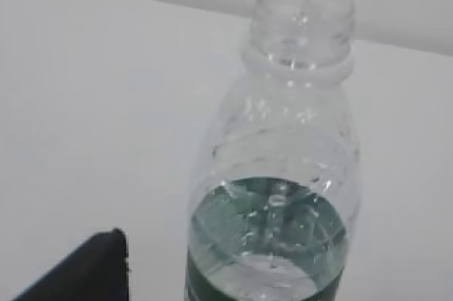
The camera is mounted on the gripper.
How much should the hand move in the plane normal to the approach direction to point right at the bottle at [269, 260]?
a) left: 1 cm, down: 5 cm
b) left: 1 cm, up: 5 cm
a
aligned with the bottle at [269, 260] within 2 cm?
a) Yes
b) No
b
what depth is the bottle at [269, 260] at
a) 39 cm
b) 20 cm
b
